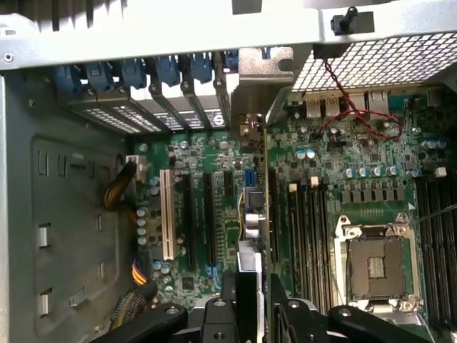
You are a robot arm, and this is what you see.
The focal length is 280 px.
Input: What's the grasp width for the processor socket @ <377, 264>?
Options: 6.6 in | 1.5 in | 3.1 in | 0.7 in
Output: 3.1 in
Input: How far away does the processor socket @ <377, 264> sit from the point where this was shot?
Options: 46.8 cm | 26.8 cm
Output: 26.8 cm
